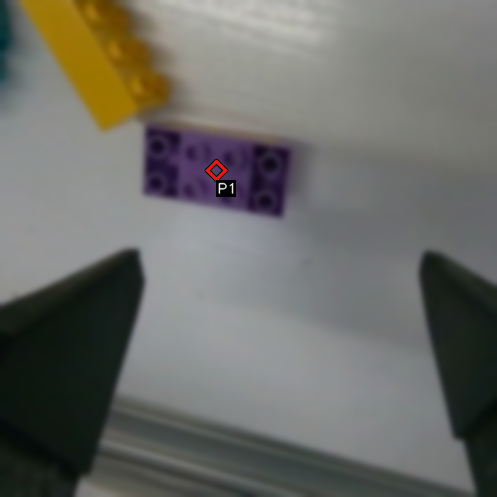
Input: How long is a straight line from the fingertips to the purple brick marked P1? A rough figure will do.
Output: 71 millimetres
